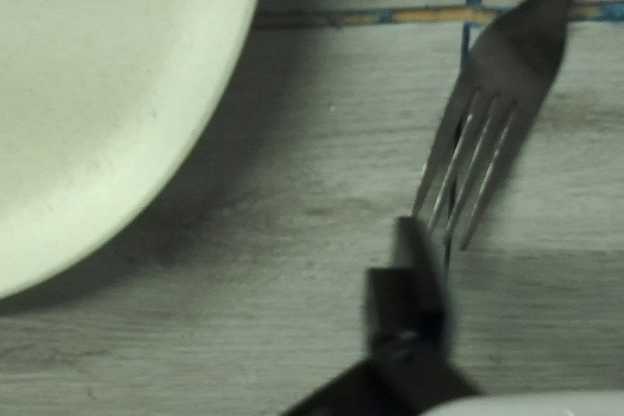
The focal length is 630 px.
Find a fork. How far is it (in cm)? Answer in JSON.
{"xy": [517, 64], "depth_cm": 16.7}
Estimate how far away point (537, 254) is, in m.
0.196
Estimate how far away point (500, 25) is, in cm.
16.2
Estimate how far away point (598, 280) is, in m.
0.201
